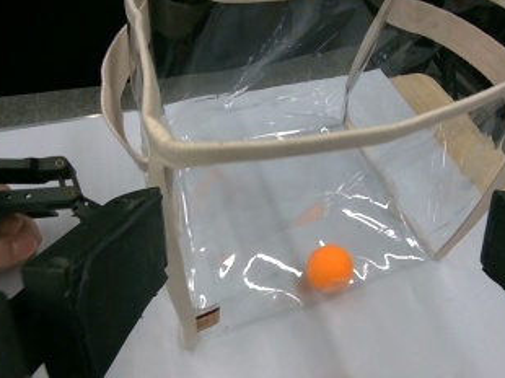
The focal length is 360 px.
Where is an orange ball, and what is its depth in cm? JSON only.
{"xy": [329, 264], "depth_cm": 29.5}
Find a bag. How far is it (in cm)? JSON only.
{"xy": [346, 106], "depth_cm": 42.9}
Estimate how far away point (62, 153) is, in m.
0.375
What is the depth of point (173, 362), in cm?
27.2
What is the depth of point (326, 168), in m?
0.401
